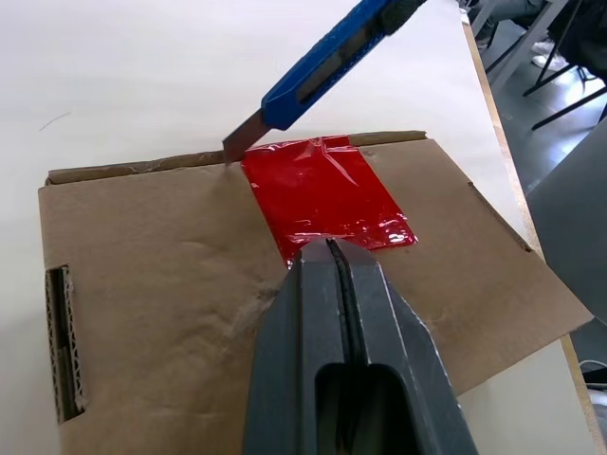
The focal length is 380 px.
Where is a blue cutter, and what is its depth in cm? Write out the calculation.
Position in the image: (374, 19)
Opposite edges: (303, 56), (331, 87)
Size in pixels = sqrt((331 - 303)^2 + (87 - 56)^2) = 42 px
Actual size ≈ 1.3 cm
Depth = focal length * actual size / size in pixels = 380 * 1.3 / 42 = 11.8 cm
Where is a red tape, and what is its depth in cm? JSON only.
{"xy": [317, 190], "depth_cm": 13.7}
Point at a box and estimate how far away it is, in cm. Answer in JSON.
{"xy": [165, 267], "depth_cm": 9.9}
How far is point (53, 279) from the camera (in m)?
0.093
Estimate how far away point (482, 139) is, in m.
0.308
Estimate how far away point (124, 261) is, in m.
0.098
